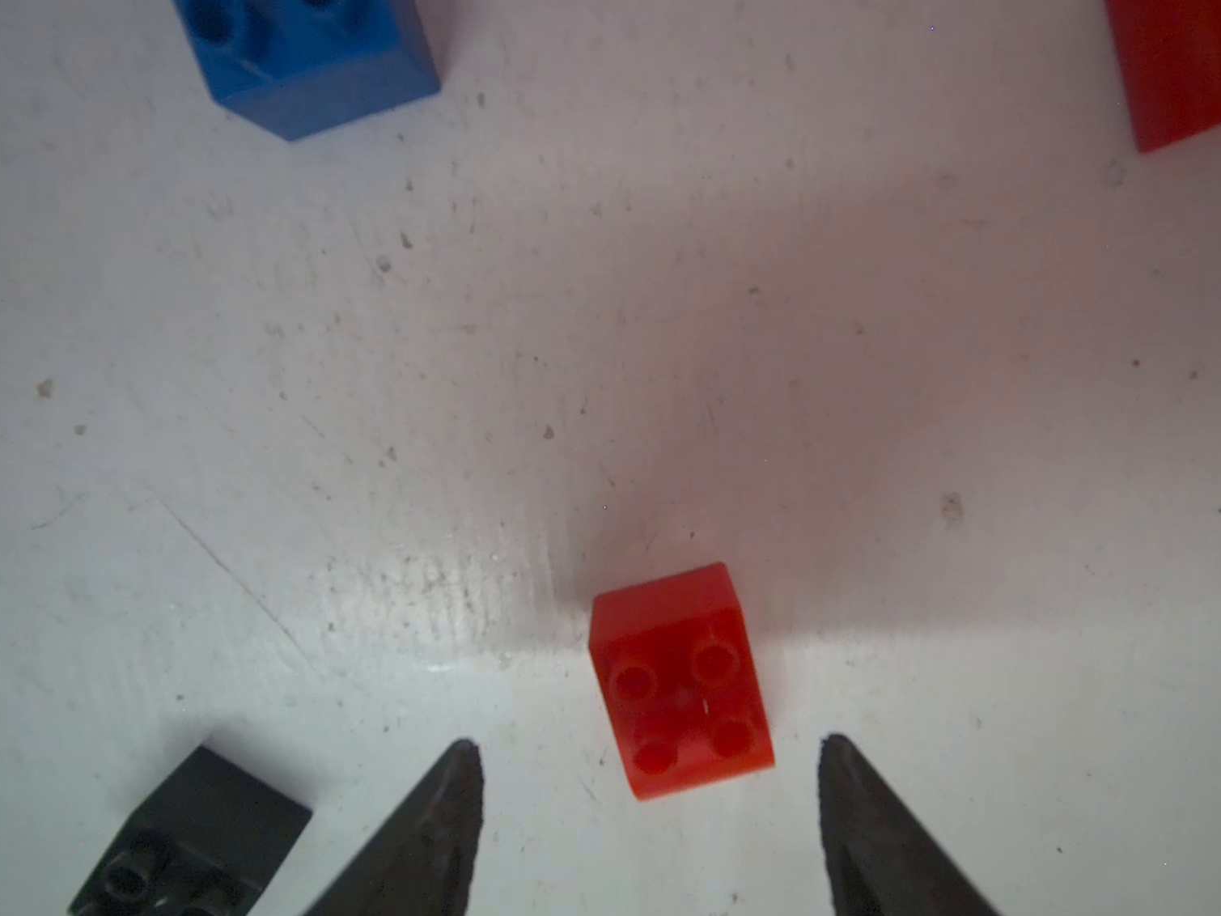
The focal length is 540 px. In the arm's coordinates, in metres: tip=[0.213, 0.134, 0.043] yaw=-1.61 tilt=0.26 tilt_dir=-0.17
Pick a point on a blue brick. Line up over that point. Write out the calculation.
Blue brick: pixel (307, 48)
Where the gripper would land: (658, 711)
Offset right in the picture ~ -0.056 m
Offset up in the picture ~ 0.112 m
Picture right, in the arm's axes = (cos(yaw), sin(yaw)) = (cos(-1.61), sin(-1.61)) = (-0.039, -0.999)
Picture up, in the arm's axes = (-sin(yaw), cos(yaw)) = (0.999, -0.039)
Move = offset right * picture right + offset up * picture up = -0.056 * (-0.039, -0.999) + 0.112 * (0.999, -0.039) = (0.114, 0.052) m
Target = tip + move = (0.213, 0.134) + (0.114, 0.052) = (0.327, 0.186) m
Distance to move = sqrt(0.114**2 + 0.052**2) = 0.125 m
Lined up before the move (within 0.02 m)? 0.125 >= 0.02, so no
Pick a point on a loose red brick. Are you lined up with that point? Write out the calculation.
Loose red brick: pixel (677, 680)
Where the gripper would land: (658, 711)
Offset right in the picture ~ 0.004 m
Offset up in the picture ~ 0.006 m
Picture right, in the arm's axes = (cos(yaw), sin(yaw)) = (cos(-1.61), sin(-1.61)) = (-0.039, -0.999)
Picture up, in the arm's axes = (-sin(yaw), cos(yaw)) = (0.999, -0.039)
Move = offset right * picture right + offset up * picture up = 0.004 * (-0.039, -0.999) + 0.006 * (0.999, -0.039) = (0.006, -0.004) m
Target = tip + move = (0.213, 0.134) + (0.006, -0.004) = (0.219, 0.130) m
Distance to move = sqrt(0.006**2 + (-0.004)**2) = 0.007 m
Lined up (within 0.02 m)? 0.007 < 0.02, so yes
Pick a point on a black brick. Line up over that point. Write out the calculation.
Black brick: pixel (189, 848)
Where the gripper would land: (658, 711)
Offset right in the picture ~ -0.102 m
Offset up in the picture ~ -0.033 m
Picture right, in the arm's axes = (cos(yaw), sin(yaw)) = (cos(-1.61), sin(-1.61)) = (-0.039, -0.999)
Picture up, in the arm's axes = (-sin(yaw), cos(yaw)) = (0.999, -0.039)
Move = offset right * picture right + offset up * picture up = -0.102 * (-0.039, -0.999) + (-0.033) * (0.999, -0.039) = (-0.029, 0.103) m
Target = tip + move = (0.213, 0.134) + (-0.029, 0.103) = (0.184, 0.237) m
Distance to move = sqrt((-0.029)**2 + 0.103**2) = 0.107 m
Lined up before the move (within 0.02 m)? 0.107 >= 0.02, so no
